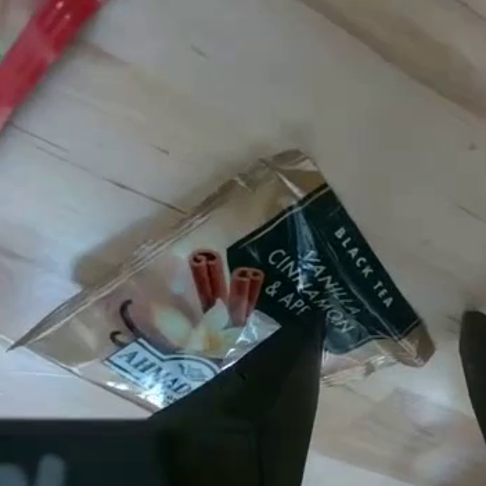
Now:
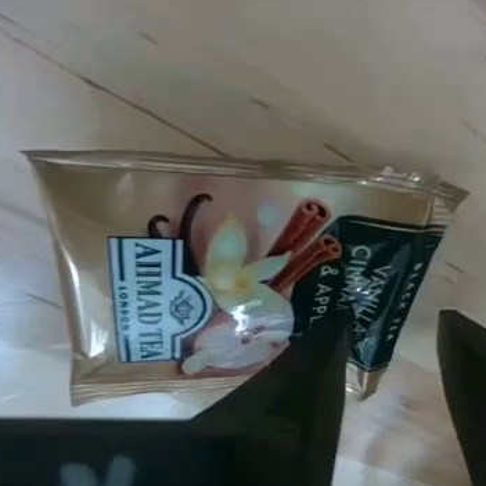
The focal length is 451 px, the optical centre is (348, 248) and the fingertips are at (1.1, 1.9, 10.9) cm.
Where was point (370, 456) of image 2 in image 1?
[392, 470]
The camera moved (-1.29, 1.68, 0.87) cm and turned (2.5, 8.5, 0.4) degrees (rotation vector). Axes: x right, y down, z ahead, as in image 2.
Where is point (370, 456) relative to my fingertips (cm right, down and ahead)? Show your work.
Match in image 1: (392, 470)
Lens distortion: small
With the camera's turn undone = (392, 470) rotated by (-2.5, -8.5, -0.4) degrees = (327, 494)
Parallax in x = 327 - 370 = -43 px
Pixels from centre = 327 - 348 = -21 px
Depth = (focal length × move right - pixels from centre × move ahead) / parallax = (451 × (-1.29) - (-21) × 0.87) / (-43) = (-581.79 - (-18.27)) / (-43) = -563.52 / (-43) = 13.1 cm
Right of the camera = (x - centre x) × depth / focal length = (370 - 348) × 13.1 / 451 = 0.6 cm
Down from the camera = (y - centre y) × depth / focal length = (456 - 248) × 13.1 / 451 = 6.0 cm
From the fingertips = (right, down, depth) - fingertips = (0.6, 6.0, 13.1) - (1.1, 1.9, 10.9) = (-0.5, 4.1, 2.2) cm
Would the fingertips close on that exact spot? no
